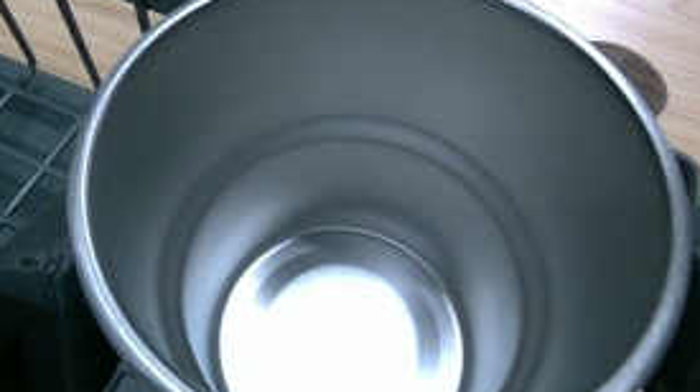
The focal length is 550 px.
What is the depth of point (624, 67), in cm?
26.1
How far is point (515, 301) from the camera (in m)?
0.097
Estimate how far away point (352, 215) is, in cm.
13.2
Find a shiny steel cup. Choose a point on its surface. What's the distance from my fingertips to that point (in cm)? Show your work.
Where the fingertips would meet: at (352, 197), depth ≈ 11.2 cm
Shiny steel cup: at (380, 225), depth ≈ 13.3 cm
Forward = object depth - fingertip depth = 13.3 - 11.2 = 2.1 cm
Right of the fingertips ≈ 0.8 cm
Down from the fingertips ≈ 0.8 cm
Total distance = √(forward² + right² + down²) = √(2.1² + 0.8² + 0.8²) = 2.4 cm
